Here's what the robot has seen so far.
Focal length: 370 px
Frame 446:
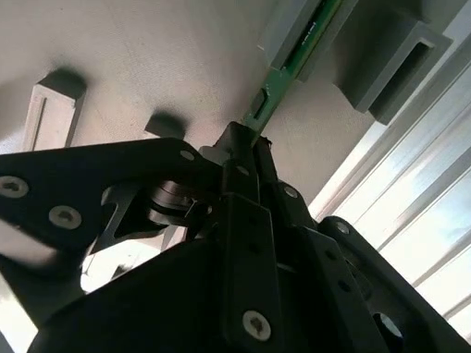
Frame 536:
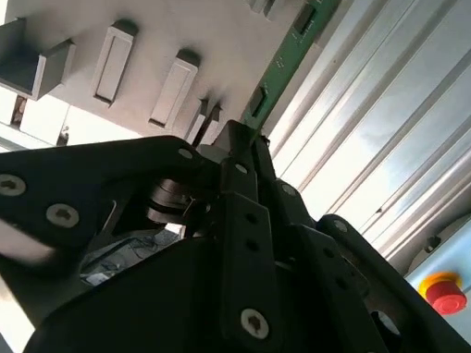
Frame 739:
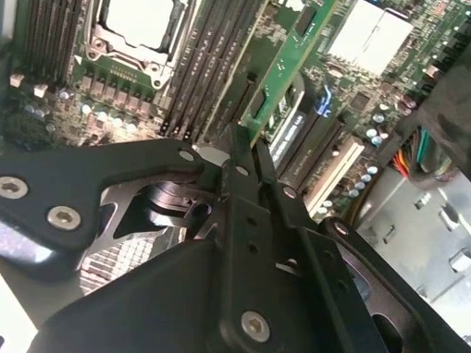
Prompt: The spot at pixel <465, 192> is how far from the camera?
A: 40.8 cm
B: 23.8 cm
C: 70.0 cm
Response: B

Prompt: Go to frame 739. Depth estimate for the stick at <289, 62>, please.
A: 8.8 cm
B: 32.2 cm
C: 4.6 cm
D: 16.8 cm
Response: D

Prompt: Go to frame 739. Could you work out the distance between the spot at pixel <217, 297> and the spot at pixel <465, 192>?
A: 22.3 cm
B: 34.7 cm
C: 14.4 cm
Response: A

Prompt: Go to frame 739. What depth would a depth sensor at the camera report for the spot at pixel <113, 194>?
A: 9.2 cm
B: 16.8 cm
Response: A

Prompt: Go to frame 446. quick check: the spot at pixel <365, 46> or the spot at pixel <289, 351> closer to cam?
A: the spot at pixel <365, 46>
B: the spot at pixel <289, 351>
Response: B

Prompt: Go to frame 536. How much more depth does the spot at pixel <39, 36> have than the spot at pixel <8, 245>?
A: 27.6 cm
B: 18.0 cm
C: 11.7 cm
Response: B

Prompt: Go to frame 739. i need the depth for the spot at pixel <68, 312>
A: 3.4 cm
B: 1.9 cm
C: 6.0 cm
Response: C

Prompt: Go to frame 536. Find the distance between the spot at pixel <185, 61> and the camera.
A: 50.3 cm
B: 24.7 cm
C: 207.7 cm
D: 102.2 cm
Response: B

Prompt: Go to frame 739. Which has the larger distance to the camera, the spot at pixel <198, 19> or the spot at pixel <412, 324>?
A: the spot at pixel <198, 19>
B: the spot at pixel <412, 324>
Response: A

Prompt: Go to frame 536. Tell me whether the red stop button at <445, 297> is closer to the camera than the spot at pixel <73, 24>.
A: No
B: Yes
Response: A

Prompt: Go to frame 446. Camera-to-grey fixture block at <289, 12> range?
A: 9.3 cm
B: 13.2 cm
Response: B

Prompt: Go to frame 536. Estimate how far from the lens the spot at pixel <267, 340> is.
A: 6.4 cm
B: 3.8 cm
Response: A

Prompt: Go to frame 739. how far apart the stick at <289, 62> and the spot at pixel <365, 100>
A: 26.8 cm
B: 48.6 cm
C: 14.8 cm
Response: C

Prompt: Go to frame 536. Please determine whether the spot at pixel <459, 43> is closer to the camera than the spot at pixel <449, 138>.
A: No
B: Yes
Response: B

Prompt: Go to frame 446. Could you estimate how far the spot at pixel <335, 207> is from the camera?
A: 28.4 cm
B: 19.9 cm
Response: B

